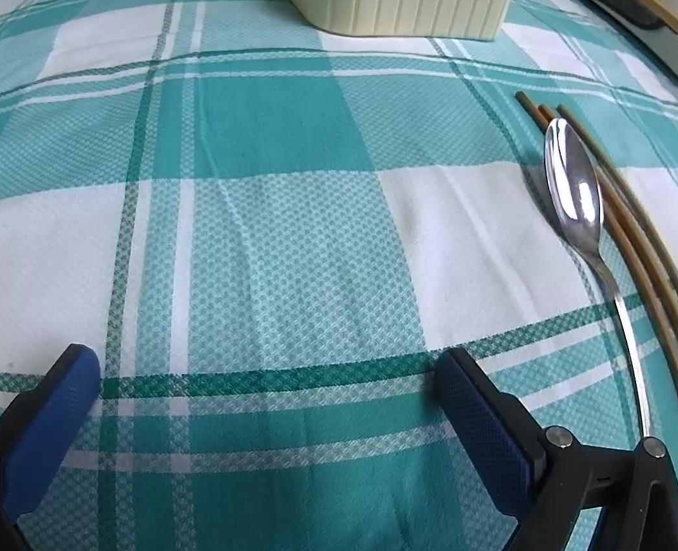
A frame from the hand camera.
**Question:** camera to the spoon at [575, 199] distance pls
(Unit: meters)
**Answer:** Somewhere near 0.147 m.

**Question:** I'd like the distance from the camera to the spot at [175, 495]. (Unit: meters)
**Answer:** Maybe 0.086 m.

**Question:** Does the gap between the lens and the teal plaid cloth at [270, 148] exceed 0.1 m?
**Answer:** yes

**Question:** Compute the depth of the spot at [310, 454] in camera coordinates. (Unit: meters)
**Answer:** Approximately 0.099 m.

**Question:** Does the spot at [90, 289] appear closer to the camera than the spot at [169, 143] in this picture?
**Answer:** yes

